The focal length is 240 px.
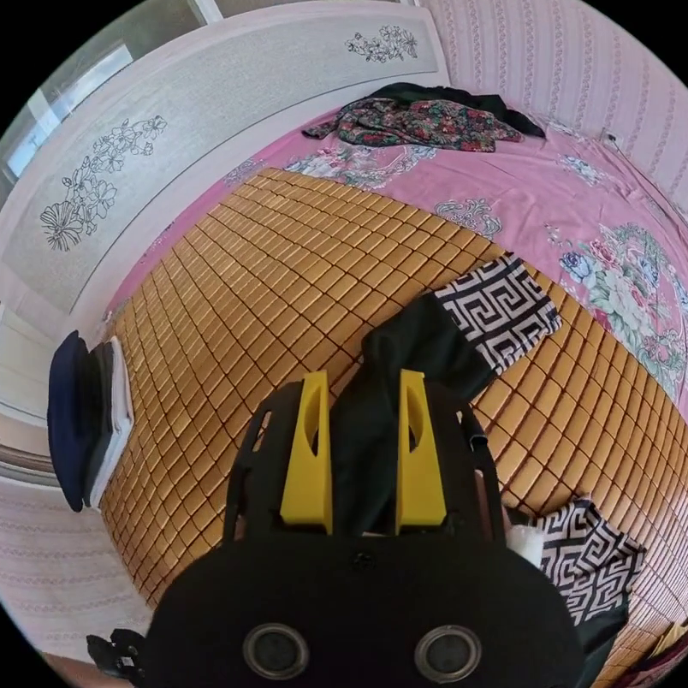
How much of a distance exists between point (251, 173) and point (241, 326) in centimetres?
62.5

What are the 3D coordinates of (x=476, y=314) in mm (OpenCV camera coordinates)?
(173, -43, 288)

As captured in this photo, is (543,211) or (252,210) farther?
(252,210)

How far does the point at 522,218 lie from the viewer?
34.5cm

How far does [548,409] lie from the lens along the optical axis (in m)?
0.219

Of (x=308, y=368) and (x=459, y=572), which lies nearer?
(x=459, y=572)

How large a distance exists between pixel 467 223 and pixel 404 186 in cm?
17.2

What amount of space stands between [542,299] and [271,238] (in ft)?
1.631

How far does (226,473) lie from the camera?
0.288m

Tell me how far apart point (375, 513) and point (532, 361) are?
0.269 metres

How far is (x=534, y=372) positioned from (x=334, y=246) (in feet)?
1.204

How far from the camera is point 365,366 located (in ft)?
0.960

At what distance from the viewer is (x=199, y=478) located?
0.294m

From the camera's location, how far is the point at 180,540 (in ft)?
0.851

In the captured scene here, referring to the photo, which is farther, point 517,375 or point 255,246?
point 255,246

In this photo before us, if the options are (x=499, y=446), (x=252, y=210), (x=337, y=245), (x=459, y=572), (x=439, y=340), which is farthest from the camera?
(x=252, y=210)

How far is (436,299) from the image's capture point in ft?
1.010

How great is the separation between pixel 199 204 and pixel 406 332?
0.801m

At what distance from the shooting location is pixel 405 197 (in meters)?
0.428

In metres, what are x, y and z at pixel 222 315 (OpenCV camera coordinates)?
(-0.221, -0.056, 0.414)

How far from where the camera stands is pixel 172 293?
19.73 inches

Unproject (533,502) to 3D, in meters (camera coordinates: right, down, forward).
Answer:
(0.217, 0.177, 0.181)

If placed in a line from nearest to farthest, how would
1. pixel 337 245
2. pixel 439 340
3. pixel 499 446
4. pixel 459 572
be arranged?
pixel 459 572 → pixel 499 446 → pixel 439 340 → pixel 337 245
